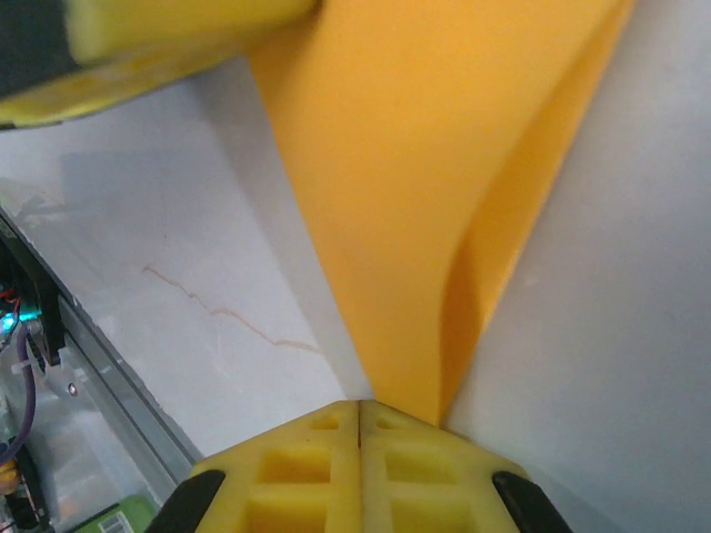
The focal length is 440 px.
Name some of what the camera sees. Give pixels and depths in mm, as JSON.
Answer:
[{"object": "paper", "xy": [389, 200], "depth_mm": 76}]

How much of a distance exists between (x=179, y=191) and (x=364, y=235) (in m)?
0.07

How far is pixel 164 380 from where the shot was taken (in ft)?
0.58

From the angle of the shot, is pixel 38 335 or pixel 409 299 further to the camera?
pixel 38 335

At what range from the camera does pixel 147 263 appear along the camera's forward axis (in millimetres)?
160

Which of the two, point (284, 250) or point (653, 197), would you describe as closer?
point (653, 197)

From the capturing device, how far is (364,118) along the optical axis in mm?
75

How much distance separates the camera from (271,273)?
0.11 meters

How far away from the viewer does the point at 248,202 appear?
0.348ft

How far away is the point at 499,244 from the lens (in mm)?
64

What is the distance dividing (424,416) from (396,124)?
0.175 ft

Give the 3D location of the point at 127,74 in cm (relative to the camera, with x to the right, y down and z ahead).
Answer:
(-3.4, -2.9, 6.6)

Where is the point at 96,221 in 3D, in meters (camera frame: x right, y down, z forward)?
(-0.112, -0.020, 0.189)

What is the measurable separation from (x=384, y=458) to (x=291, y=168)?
0.192ft

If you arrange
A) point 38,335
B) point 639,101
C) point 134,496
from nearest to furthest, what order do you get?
point 639,101
point 134,496
point 38,335

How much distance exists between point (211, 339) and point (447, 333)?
0.09 m

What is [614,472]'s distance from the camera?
0.199 ft

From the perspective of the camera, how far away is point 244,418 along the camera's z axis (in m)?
0.14
